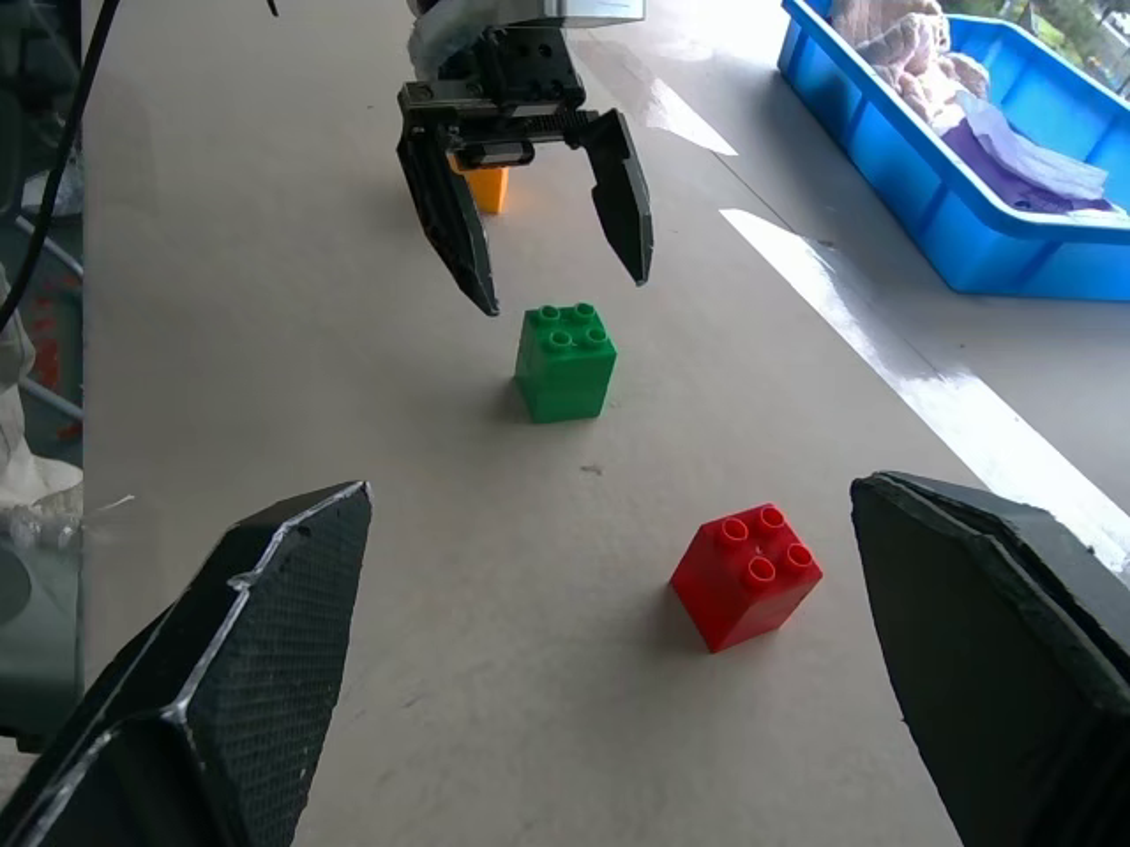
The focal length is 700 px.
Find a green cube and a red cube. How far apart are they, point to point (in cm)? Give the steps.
Green cube: at (567, 353), depth ≈ 27.6 cm
Red cube: at (747, 572), depth ≈ 21.3 cm
Offset in the image plane ≈ 9.1 cm
Depth offset = 27.6 - 21.3 = 6.3 cm
Total distance = sqrt(offset in the image plane^2 + depth offset^2) = sqrt(9.1^2 + 6.3^2) = 11.1 cm
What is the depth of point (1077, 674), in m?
0.058
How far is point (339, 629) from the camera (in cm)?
8.8
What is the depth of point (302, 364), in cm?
28.8
